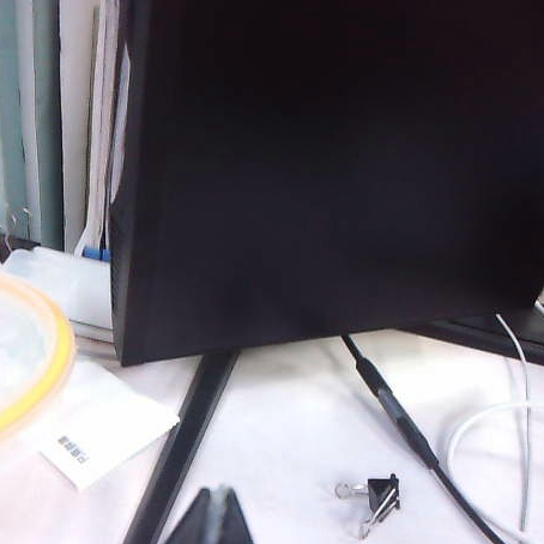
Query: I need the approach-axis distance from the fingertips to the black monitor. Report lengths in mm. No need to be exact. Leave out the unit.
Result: 238
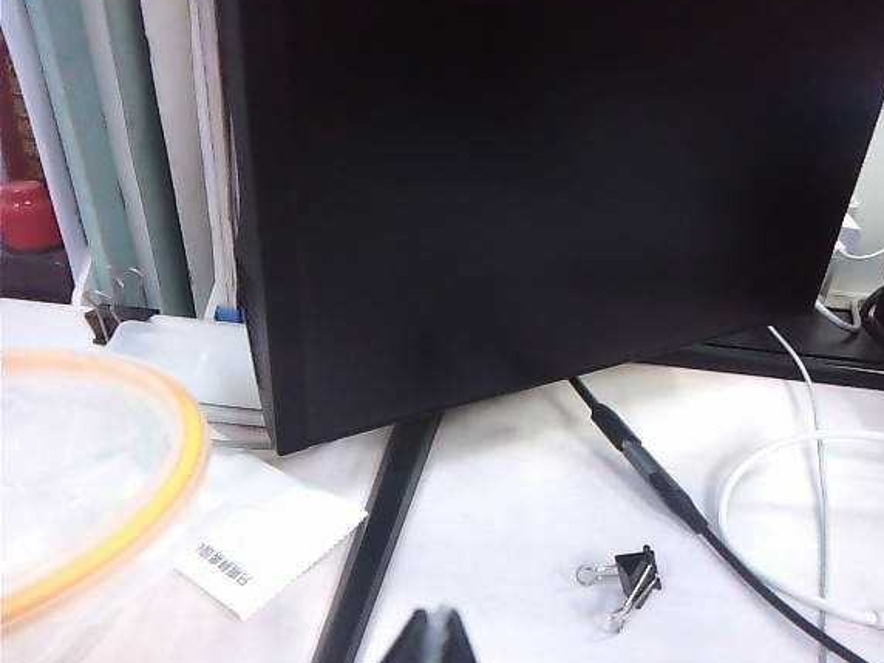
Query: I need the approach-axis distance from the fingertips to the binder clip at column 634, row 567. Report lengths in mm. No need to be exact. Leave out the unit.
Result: 154
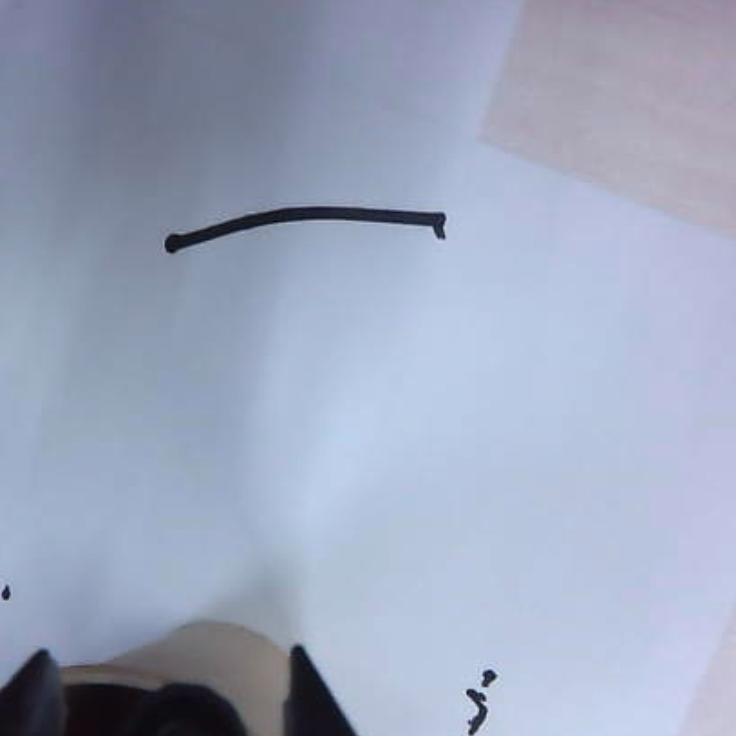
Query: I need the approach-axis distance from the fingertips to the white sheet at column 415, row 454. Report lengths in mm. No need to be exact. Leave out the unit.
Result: 110
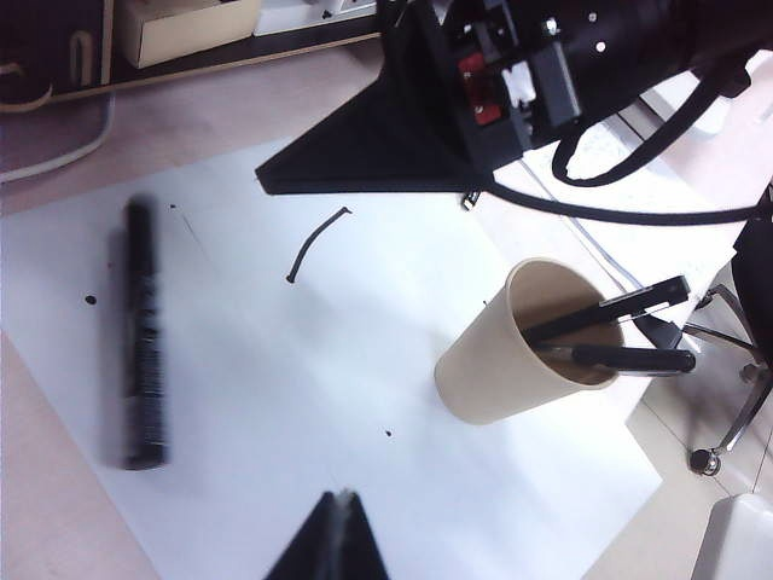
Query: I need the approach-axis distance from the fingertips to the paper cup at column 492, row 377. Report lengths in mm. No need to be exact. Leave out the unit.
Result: 167
